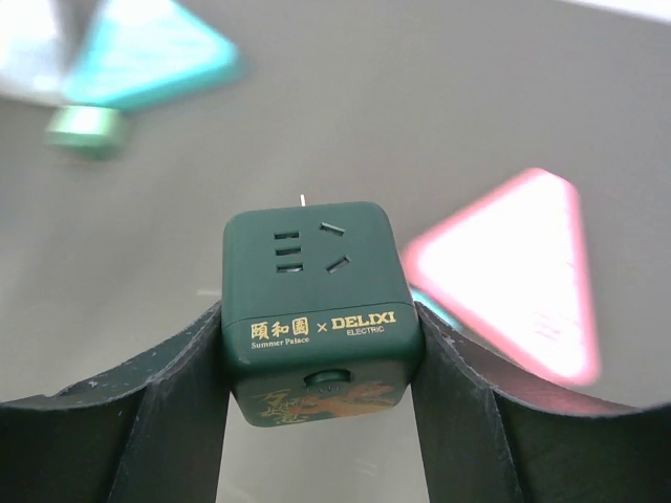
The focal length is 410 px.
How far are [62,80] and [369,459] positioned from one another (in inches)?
17.62

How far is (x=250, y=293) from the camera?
0.119 meters

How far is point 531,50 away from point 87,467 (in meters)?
0.450

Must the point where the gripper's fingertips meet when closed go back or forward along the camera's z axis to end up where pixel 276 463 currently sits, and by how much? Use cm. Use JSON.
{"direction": "forward", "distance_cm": 14.7}

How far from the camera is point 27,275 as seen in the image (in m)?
0.371

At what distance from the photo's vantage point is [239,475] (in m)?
0.296

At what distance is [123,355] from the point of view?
336 millimetres

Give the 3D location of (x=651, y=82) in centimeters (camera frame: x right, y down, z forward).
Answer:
(27.7, -15.1, 35.6)

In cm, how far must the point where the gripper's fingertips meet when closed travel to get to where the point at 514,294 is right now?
18.8

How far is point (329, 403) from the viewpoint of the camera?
0.438ft

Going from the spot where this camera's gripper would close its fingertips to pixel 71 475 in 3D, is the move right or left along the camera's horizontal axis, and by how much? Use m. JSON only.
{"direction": "left", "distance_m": 0.033}

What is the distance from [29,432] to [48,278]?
392mm

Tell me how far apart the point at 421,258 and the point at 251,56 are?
28.5 cm

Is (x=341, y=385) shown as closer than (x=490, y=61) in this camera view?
Yes

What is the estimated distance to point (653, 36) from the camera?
370 millimetres

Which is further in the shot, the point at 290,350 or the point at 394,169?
the point at 394,169

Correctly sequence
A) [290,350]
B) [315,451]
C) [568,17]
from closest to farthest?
[290,350]
[315,451]
[568,17]

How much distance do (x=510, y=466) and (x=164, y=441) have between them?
63mm

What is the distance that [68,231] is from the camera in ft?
1.245

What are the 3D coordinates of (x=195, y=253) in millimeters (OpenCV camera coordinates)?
(-122, -2, 356)

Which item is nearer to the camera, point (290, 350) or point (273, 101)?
point (290, 350)

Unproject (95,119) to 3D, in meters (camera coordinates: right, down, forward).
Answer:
(-0.225, -0.127, 0.381)

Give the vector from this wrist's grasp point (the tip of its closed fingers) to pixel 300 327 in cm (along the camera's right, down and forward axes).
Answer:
(-0.6, 0.0, -3.5)

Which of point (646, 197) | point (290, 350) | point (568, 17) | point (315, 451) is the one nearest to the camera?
point (290, 350)

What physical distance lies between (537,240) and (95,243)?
0.375m

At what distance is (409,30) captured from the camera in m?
0.406

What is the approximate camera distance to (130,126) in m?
0.410
